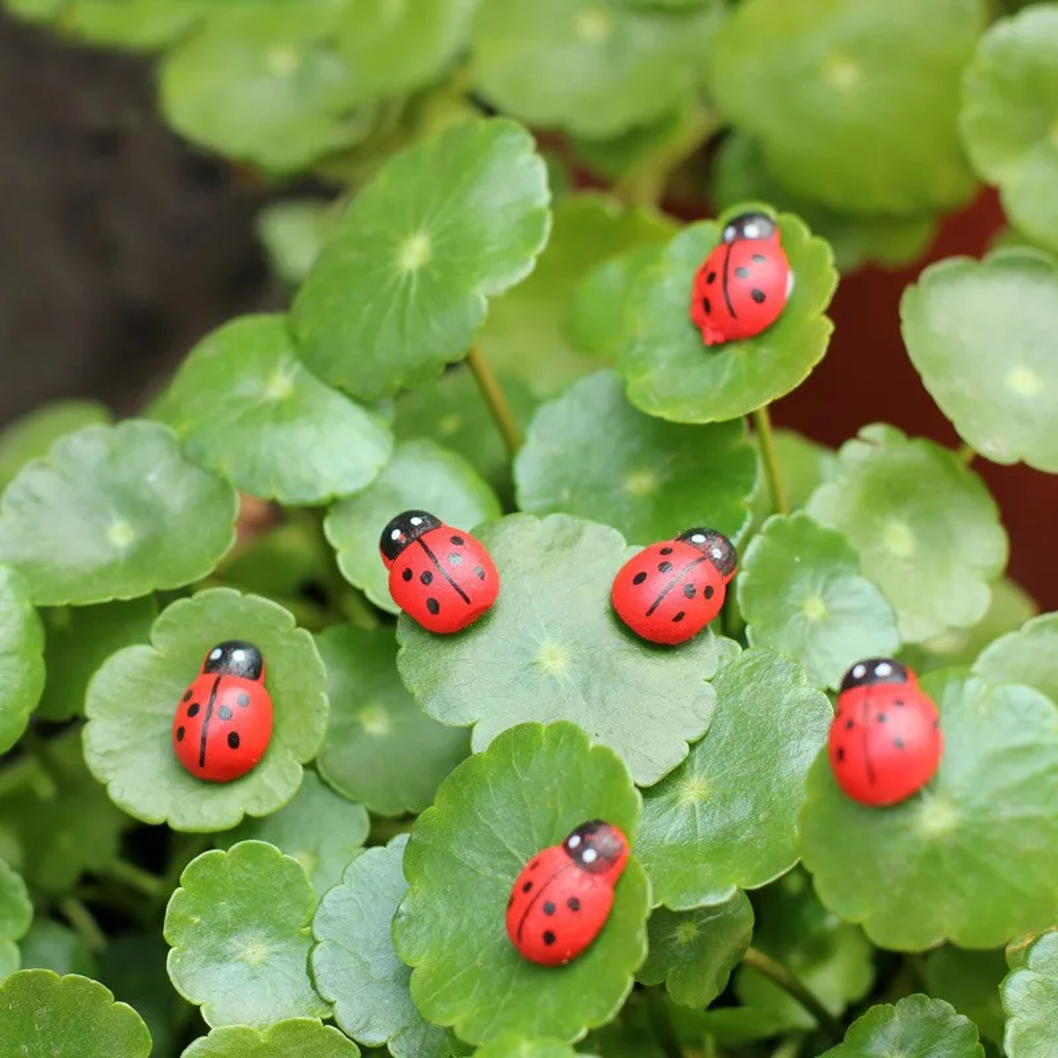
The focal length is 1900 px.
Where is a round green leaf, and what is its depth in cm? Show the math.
Location: (564, 652)
Endpoints: (402, 615), (712, 708)
Apparent span = √((712 - 402)² + (708 - 615)²) = 324 px
Actual span ≈ 2.8 cm
Depth = focal length × actual span / apparent span = 1900 × 2.8 / 324 = 16.4 cm
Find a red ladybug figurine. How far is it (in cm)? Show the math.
Location: (566, 894)
Endpoints: (525, 956), (611, 827)
Apparent span = √((611 - 525)² + (956 - 827)²) = 155 px
Actual span ≈ 1.2 cm
Depth = focal length × actual span / apparent span = 1900 × 1.2 / 155 = 14.7 cm
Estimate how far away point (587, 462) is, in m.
0.187
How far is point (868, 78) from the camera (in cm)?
22.3
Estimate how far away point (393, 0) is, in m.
0.235
